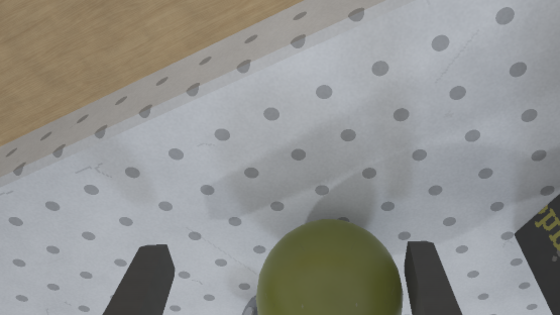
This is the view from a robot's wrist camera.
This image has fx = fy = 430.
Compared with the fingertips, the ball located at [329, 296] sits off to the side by 1.1 cm to the right.
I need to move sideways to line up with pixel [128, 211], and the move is 4.8 cm to the left.
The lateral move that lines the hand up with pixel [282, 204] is 0.2 cm to the left.
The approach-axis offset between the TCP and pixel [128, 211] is 1.2 cm.
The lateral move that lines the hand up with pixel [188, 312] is 4.0 cm to the left.
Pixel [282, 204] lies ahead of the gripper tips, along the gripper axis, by 1.2 cm.
